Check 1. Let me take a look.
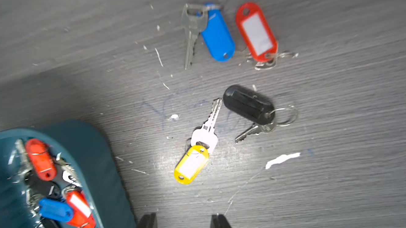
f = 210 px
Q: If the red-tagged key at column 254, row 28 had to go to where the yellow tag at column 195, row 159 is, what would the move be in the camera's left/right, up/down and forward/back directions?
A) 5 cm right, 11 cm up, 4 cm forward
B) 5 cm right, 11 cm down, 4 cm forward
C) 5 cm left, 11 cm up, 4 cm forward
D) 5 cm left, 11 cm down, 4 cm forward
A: D
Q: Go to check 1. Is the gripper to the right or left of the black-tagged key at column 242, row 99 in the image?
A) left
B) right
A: A
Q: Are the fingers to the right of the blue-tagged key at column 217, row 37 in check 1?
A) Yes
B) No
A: B
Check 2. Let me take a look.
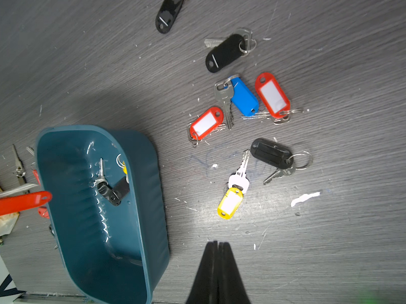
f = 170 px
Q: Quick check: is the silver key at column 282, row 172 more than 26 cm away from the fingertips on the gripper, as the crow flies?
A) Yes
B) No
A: B
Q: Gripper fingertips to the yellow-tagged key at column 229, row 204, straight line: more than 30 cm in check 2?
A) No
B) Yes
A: A
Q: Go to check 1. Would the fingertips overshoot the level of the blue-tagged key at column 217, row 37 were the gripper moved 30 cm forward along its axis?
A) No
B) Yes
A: B
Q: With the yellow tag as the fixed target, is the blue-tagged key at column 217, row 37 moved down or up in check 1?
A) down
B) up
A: A
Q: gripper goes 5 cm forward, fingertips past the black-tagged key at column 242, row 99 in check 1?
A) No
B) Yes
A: A
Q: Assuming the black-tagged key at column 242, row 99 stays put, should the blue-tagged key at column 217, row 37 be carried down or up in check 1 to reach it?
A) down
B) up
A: A
